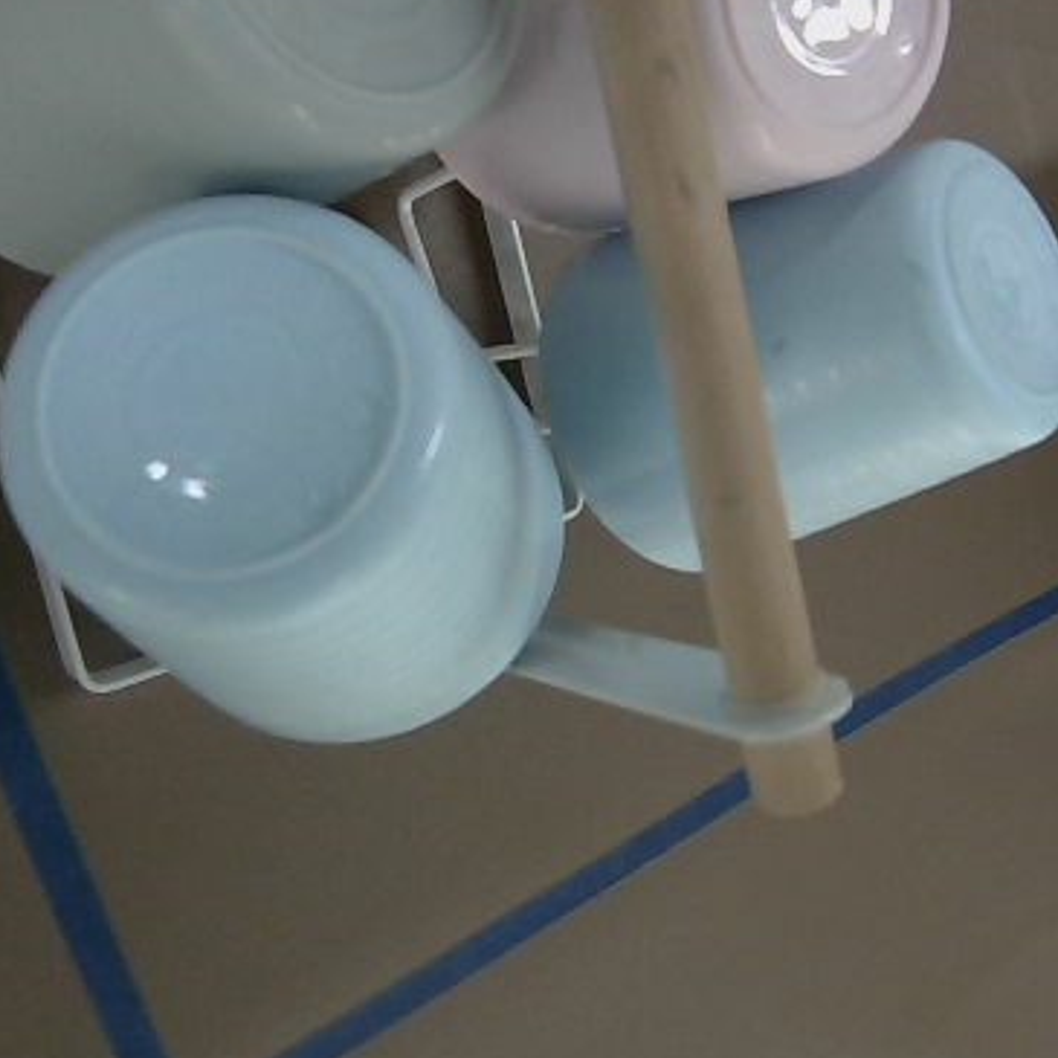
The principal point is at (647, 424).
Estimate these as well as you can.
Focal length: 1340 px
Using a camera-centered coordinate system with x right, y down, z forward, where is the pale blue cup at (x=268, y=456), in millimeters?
(-46, 4, 162)
